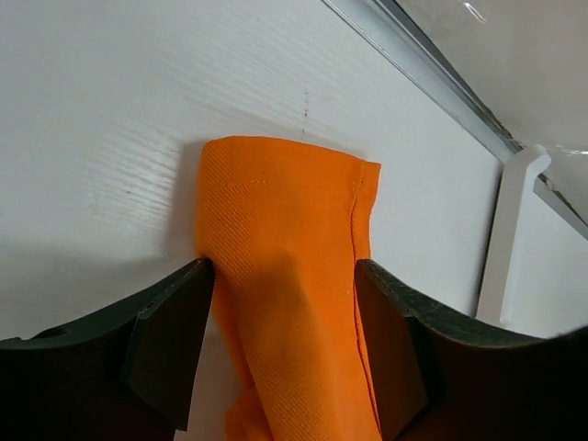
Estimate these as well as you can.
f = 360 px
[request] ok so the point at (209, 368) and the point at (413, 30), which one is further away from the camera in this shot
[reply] point at (413, 30)
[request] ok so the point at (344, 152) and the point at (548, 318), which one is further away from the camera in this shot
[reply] point at (548, 318)
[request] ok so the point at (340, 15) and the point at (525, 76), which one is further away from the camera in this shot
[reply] point at (525, 76)
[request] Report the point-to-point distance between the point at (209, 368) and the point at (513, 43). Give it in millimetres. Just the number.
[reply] 279
